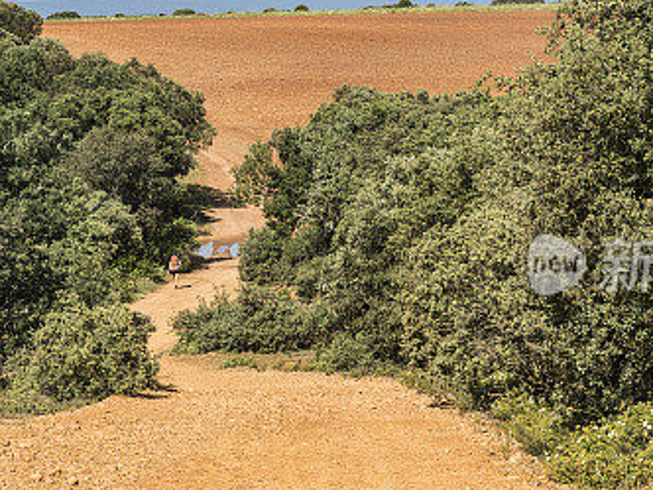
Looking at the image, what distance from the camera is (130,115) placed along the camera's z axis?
48.3 metres

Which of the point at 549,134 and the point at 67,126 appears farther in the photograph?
the point at 67,126

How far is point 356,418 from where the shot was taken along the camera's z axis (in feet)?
53.9

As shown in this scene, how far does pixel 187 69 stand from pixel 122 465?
6674cm

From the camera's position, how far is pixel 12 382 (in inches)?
791

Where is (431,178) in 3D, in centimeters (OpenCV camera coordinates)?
(198, -128, 2200)

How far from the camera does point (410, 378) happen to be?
21436mm

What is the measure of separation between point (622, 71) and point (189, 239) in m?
37.2

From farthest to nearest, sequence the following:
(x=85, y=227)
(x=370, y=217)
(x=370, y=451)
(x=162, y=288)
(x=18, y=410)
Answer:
(x=162, y=288) → (x=85, y=227) → (x=370, y=217) → (x=18, y=410) → (x=370, y=451)

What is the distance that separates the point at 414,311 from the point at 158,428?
512cm

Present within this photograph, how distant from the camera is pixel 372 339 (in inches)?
985

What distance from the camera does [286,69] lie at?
75951mm

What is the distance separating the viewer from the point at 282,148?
46364mm

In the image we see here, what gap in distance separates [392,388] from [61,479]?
30.5ft

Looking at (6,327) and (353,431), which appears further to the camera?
(6,327)

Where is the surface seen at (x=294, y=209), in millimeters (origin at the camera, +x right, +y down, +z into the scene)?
(-1246, -1316, 41955)

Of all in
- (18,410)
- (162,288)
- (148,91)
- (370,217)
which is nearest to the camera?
(18,410)

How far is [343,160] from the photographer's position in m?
37.9

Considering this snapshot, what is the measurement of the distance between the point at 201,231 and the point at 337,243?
2595cm

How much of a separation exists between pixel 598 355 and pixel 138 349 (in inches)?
344

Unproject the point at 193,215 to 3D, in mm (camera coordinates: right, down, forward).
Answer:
(-6386, -1419, 53470)

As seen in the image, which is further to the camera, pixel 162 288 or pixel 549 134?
pixel 162 288

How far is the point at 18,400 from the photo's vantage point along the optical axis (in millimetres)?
17491
